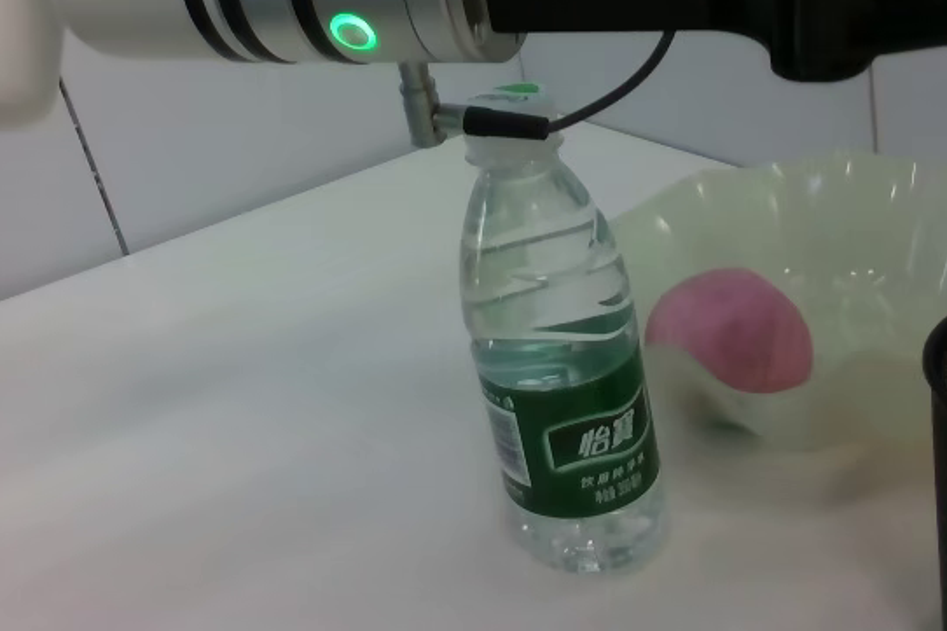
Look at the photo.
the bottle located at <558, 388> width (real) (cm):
6
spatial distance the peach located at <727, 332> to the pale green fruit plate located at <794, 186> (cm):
15
